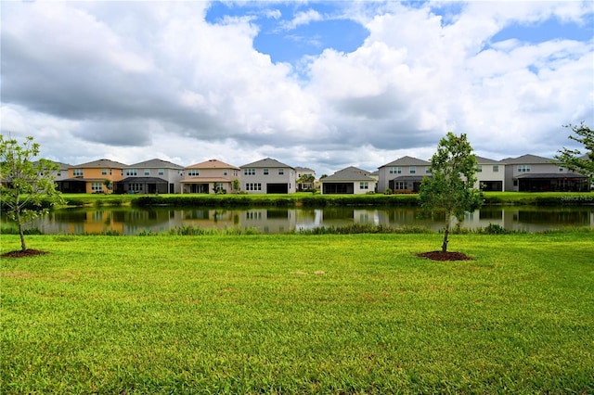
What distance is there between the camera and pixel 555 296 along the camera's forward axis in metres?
7.12

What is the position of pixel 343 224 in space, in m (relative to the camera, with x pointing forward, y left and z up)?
(26.95, -3.30, -1.93)

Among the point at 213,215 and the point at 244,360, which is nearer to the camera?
the point at 244,360

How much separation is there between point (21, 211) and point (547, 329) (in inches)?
575

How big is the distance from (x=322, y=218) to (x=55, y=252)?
22.5 m

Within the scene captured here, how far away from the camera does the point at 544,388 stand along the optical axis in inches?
159

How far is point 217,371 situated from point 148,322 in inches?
76.8

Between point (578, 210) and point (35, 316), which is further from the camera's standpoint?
point (578, 210)

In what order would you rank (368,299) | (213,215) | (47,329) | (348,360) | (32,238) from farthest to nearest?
(213,215), (32,238), (368,299), (47,329), (348,360)

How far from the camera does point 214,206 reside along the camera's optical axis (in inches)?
1864

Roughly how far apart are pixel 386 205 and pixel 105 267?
1570 inches

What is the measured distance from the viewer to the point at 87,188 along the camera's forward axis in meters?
67.6

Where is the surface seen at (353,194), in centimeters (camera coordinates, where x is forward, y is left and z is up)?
(6059, -888, 51)

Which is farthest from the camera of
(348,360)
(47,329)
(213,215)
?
(213,215)

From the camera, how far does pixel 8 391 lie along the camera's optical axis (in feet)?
13.6

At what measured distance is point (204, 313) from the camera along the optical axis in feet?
20.1

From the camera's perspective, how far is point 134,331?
5500mm

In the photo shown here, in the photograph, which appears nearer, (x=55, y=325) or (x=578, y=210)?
(x=55, y=325)

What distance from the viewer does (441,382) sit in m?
4.14

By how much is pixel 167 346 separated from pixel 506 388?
4.02m

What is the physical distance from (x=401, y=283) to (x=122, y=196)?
174 ft

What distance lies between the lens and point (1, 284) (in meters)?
8.15

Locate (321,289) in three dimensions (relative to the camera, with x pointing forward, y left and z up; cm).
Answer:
(753, -48, -181)
